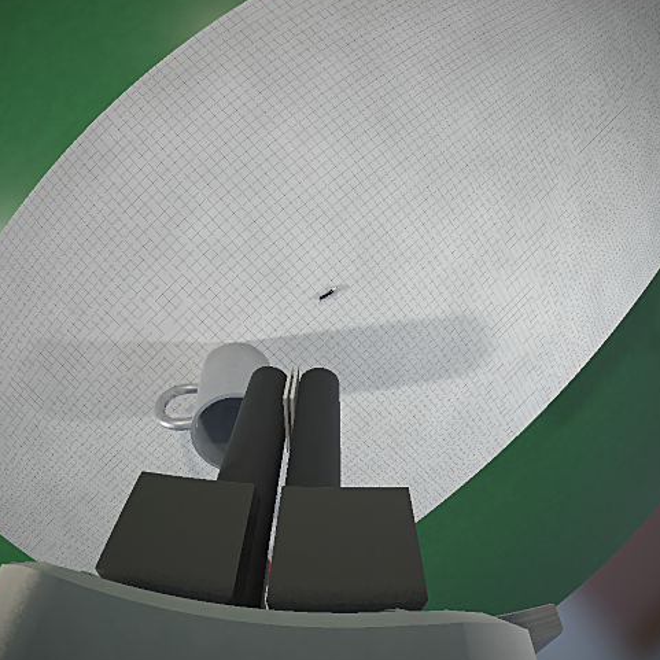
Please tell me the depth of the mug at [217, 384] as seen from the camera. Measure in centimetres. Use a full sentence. From the lens, the mug at [217, 384] is about 27.7 cm away.
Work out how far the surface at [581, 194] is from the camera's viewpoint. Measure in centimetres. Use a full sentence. The distance between the lens and the surface at [581, 194] is 39.9 cm.
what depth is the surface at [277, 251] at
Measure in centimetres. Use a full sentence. From the lens, the surface at [277, 251] is about 34.4 cm away.
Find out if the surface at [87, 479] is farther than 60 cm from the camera No.
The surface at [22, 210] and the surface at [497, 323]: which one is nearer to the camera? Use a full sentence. Between the surface at [497, 323] and the surface at [22, 210], the nearer to the camera turns out to be the surface at [22, 210].
